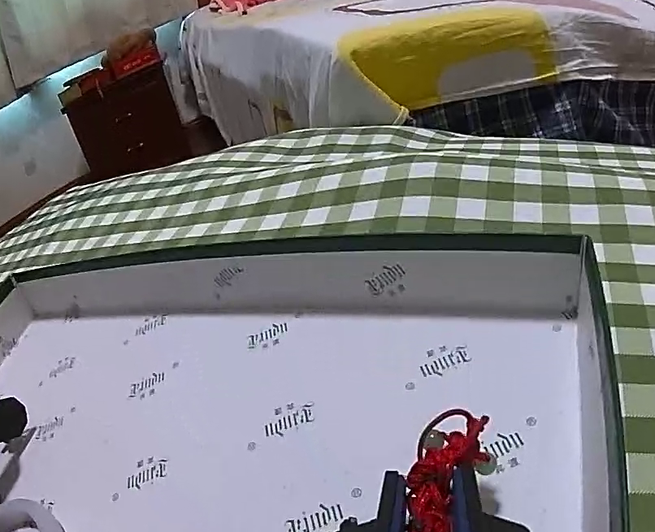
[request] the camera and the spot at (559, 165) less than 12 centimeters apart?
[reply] nope
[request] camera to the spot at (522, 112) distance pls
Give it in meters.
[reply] 0.466 meters
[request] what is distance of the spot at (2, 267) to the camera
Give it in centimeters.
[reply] 41.5 centimeters
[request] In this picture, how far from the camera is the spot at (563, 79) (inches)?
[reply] 17.8 inches
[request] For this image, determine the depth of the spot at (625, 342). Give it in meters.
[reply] 0.158 meters
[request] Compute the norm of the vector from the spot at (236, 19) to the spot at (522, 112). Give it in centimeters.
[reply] 109.5 centimeters
